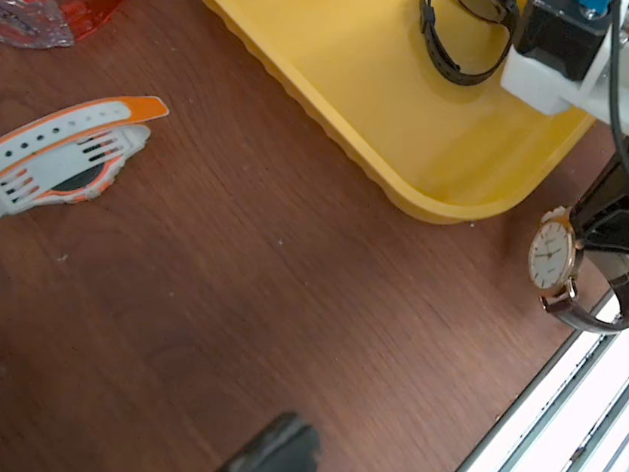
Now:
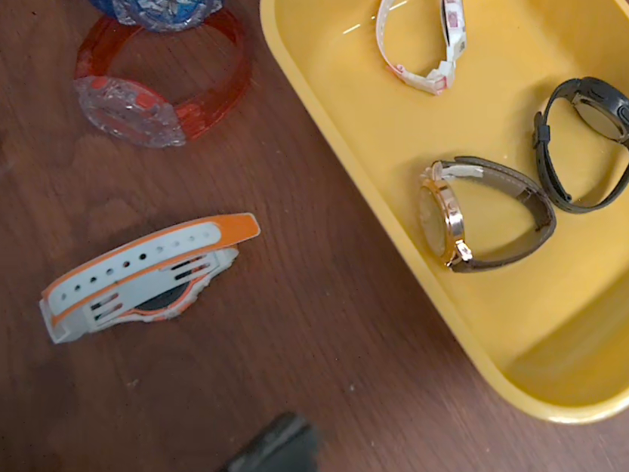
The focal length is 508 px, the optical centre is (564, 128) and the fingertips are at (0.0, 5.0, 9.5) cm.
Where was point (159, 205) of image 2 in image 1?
[56, 103]
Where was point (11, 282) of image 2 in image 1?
out of view
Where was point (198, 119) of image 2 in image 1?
[85, 18]
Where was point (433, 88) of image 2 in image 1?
out of view
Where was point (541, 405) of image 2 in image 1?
[452, 208]
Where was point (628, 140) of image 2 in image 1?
[505, 18]
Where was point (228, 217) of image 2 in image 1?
[134, 99]
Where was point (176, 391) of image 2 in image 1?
[108, 260]
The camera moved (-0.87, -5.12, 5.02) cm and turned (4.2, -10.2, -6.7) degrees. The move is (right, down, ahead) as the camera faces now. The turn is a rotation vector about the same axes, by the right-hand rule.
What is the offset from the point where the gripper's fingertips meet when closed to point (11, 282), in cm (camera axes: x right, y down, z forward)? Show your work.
In image 1: out of view, so can't triangulate
Depth by eye ~ 21.0 cm
Right of the camera ~ -23.0 cm
Down from the camera ~ 6.0 cm
From the fingertips = (right, down, depth) - fingertips = (-23.0, 6.0, 21.0) - (0.0, 5.0, 9.5) = (-23.0, 1.0, 11.5) cm
Between the fingers? no
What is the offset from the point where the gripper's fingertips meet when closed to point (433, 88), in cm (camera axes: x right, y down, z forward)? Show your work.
In image 1: out of view, so can't triangulate
Depth by eye ~ 28.1 cm
Right of the camera ~ -7.3 cm
Down from the camera ~ -2.0 cm
From the fingertips = (right, down, depth) - fingertips = (-7.3, -2.0, 28.1) - (0.0, 5.0, 9.5) = (-7.3, -7.0, 18.6) cm
Between the fingers? no
